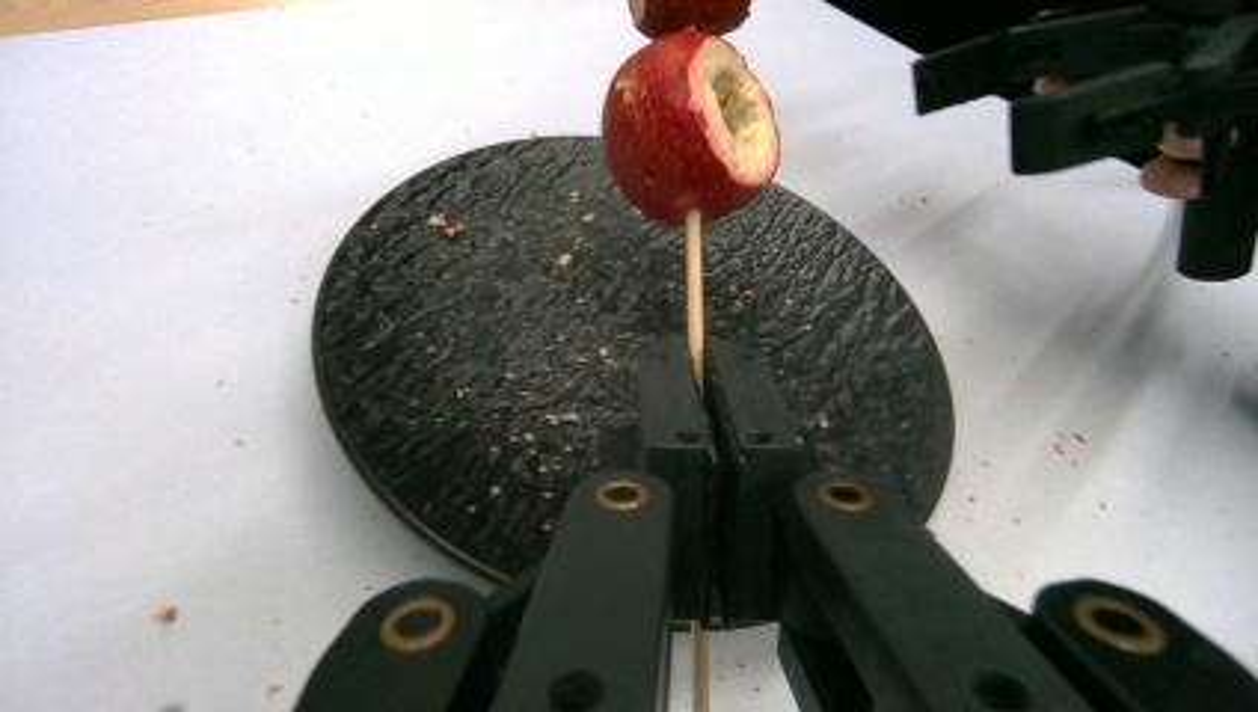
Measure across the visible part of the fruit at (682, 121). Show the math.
Physical size: about 2.8 cm
Opposite edges: (646, 48), (728, 213)
Size in pixels = sqrt((728 - 646)^2 + (213 - 48)^2) = 184 px
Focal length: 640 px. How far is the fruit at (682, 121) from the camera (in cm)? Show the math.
Depth = focal length * physical size / size in pixels = 640 * 2.8 / 184 = 9.7 cm
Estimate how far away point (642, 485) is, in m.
0.074
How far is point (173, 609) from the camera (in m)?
0.151
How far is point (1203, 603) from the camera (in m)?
0.206
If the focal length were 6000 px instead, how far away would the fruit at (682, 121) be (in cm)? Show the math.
Depth = focal length * physical size / size in pixels = 6000 * 2.8 / 184 = 91.3 cm
